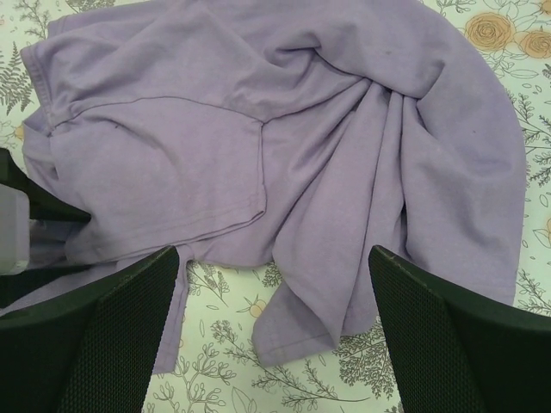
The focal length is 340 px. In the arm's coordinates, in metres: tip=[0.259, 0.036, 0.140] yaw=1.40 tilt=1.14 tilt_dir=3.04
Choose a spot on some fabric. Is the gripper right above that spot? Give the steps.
Fabric: at (375, 122)
Going straight down, the gripper lands at: (296, 271)
Gap right in the picture ≈ 0.063 m
Gap up in the picture ≈ 0.115 m
Picture right, in the arm's axes = (cos(yaw), sin(yaw)) = (cos(1.40), sin(1.40)) = (0.170, 0.985)
Picture up, in the arm's axes = (-sin(yaw), cos(yaw)) = (-0.985, 0.170)
Move = gap right · picture right + gap up · picture up = 0.063 · (0.170, 0.985) + 0.115 · (-0.985, 0.170) = (-0.103, 0.082) m
New position = tip + move = (0.259, 0.036) + (-0.103, 0.082) = (0.156, 0.118) m
Length of the move = √((-0.103)² + 0.082²) = 0.132 m
Lined up (within 0.02 m)? 0.132 ≥ 0.02, so no
